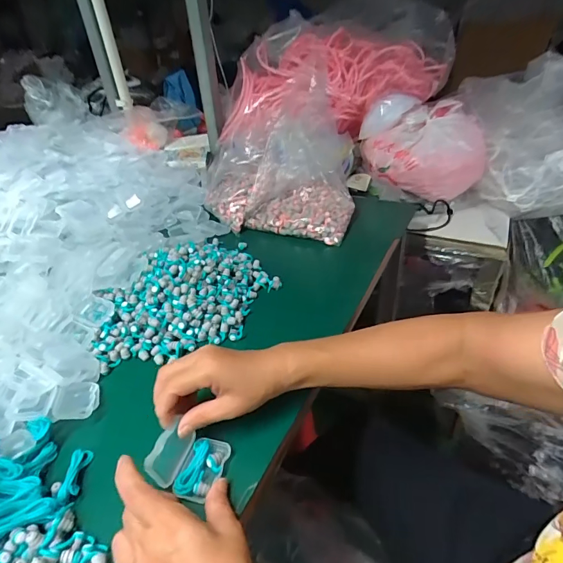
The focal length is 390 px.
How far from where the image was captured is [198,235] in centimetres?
68.9

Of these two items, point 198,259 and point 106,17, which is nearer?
point 198,259

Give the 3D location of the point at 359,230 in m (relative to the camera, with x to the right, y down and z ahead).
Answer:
(0.163, -0.106, 0.818)

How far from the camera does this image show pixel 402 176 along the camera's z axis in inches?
32.82

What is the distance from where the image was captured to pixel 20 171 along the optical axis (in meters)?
0.719

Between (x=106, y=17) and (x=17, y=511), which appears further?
(x=106, y=17)

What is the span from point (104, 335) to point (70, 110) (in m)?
0.906

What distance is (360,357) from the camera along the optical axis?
1.255 ft

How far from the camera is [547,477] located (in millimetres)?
726

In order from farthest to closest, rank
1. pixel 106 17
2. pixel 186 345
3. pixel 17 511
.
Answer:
pixel 106 17
pixel 186 345
pixel 17 511

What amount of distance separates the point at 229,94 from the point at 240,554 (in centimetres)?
95.1

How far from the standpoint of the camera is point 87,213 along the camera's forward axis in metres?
0.730

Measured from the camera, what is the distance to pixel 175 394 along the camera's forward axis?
338 millimetres

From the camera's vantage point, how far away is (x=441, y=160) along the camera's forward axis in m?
0.798

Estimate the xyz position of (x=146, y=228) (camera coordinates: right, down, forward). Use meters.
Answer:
(-0.248, -0.097, 0.719)

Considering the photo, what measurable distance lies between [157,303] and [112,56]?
0.716 metres

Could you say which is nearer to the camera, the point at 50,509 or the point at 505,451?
the point at 50,509

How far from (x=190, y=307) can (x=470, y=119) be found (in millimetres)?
741

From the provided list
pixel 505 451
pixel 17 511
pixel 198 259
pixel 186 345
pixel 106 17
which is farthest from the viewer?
pixel 106 17

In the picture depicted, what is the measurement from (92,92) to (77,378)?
0.973 meters

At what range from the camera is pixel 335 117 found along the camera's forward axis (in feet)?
2.903

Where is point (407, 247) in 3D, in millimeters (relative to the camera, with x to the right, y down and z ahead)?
(274, -73, 852)

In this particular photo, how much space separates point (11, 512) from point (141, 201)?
0.585 m
